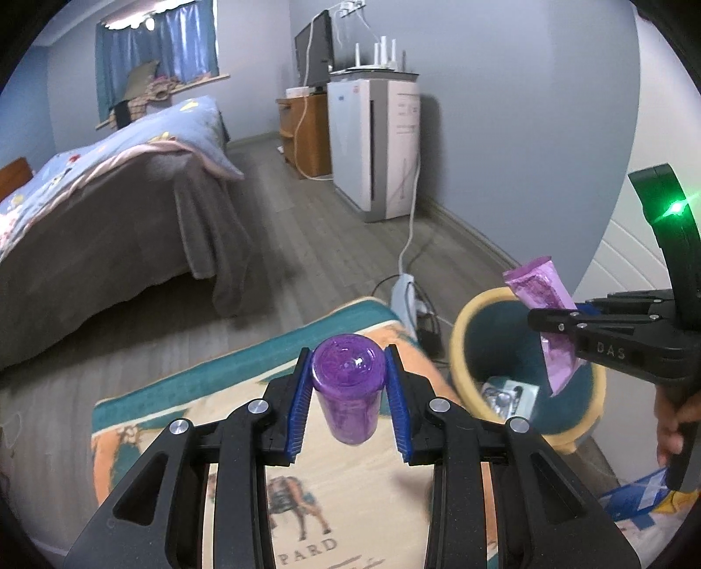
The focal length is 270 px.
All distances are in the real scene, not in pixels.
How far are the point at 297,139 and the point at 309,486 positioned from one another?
5.020 ft

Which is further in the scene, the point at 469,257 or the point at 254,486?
the point at 469,257

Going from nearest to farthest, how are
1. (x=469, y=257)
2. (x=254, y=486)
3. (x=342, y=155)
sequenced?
(x=254, y=486) < (x=469, y=257) < (x=342, y=155)

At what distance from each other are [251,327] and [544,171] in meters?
0.90

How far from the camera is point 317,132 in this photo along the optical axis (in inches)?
51.56

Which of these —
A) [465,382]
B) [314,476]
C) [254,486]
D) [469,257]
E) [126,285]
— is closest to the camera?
[254,486]

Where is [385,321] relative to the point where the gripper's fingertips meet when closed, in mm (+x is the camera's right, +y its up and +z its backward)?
(49, -12, -251)

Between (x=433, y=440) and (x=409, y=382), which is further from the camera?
(x=409, y=382)

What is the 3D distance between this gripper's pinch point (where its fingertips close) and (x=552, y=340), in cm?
16.2

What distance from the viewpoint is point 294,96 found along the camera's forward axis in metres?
1.19

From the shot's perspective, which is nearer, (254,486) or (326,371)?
(254,486)

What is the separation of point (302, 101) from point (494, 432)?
1548 millimetres

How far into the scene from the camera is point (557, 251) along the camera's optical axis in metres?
0.58

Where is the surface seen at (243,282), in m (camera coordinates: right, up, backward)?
(-0.335, 0.022, -0.791)

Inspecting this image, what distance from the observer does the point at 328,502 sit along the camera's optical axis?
21.2 cm

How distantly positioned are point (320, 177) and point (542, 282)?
1.50m

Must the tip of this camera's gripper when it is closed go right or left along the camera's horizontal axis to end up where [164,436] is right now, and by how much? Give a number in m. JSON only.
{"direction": "left", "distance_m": 0.052}

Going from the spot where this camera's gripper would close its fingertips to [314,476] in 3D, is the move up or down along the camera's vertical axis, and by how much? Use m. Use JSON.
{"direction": "down", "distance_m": 0.164}

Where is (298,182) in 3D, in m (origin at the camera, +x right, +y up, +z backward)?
(-0.306, 0.615, -1.447)

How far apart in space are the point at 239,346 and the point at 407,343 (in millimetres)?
466

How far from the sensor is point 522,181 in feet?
2.02

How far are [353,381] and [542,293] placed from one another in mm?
170

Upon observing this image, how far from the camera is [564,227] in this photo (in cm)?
53.3

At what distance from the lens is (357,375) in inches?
3.88

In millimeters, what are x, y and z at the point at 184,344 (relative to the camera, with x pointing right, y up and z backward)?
(-464, -154, -637)

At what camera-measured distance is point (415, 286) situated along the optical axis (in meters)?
0.78

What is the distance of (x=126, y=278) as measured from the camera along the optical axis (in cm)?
54.7
